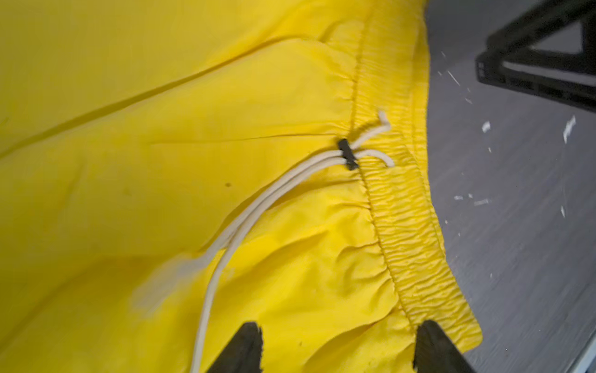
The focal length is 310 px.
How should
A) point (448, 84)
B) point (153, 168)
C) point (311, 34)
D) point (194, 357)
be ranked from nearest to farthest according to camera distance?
1. point (194, 357)
2. point (153, 168)
3. point (311, 34)
4. point (448, 84)

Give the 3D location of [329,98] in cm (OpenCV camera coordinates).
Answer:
(2.7, -6.7, 24.4)

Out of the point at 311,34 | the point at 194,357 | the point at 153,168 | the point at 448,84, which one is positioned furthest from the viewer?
the point at 448,84

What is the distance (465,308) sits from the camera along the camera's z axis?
0.223 meters

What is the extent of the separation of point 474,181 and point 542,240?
8.9 cm

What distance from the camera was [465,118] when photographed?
0.941ft

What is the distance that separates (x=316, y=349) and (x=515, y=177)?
24.2 cm

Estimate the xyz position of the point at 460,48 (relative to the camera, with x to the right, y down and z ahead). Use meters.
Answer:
(0.171, -0.134, 0.299)

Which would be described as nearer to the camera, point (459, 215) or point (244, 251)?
point (244, 251)

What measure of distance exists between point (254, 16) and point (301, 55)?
0.147ft

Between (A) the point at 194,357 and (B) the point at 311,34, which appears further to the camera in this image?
(B) the point at 311,34

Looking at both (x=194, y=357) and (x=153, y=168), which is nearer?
(x=194, y=357)

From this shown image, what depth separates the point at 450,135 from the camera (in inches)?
11.08

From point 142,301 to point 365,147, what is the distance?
0.178 m

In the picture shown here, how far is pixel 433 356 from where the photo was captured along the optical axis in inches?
3.21

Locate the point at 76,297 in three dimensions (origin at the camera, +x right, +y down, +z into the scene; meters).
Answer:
(-0.128, 0.060, 0.205)

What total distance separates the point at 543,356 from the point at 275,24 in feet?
1.167

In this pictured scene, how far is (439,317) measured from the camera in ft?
0.726

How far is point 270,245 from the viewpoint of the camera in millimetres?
227

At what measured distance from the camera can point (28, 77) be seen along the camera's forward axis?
22.5 centimetres

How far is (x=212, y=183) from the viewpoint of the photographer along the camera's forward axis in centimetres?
22.7

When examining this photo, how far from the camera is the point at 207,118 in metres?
0.228

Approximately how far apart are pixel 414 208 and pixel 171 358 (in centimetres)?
18.8
